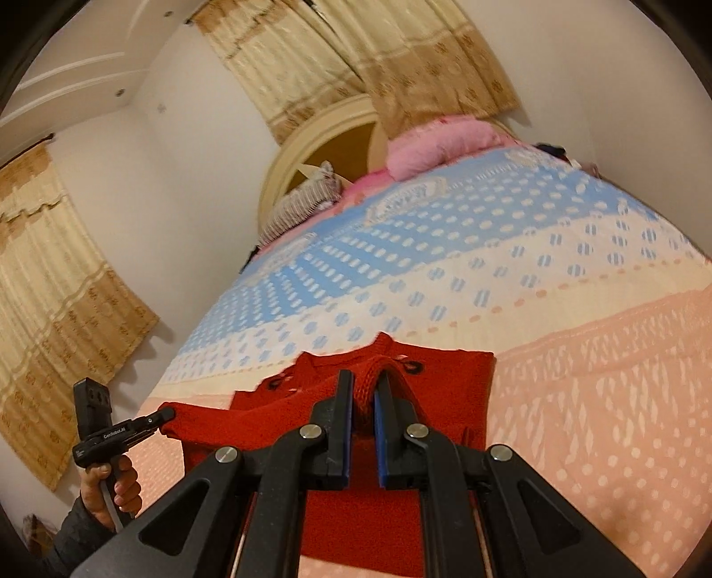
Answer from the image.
What depth does the camera see the surface at (261, 457) at in inches? Tell me briefly. Around 3 in.
does the surface at (371, 209) sit closer to the lens than the surface at (436, 240) does
Write 1 for yes and 0 for no. 0
Between the surface at (436, 240) and the surface at (371, 209), what's the distance in inches? Tell me briefly. I'd say 20 in.
Distance, the surface at (261, 457) to the surface at (240, 190) in inches? Tell me briefly. Roughly 89 in.
Give the depth of the surface at (536, 194) relative to the camera. Report lengths in inches. Tell me briefly. About 19 in.
How far away from the viewer does the surface at (416, 484) sit in inches? Tell me briefly. Estimated at 3 in.
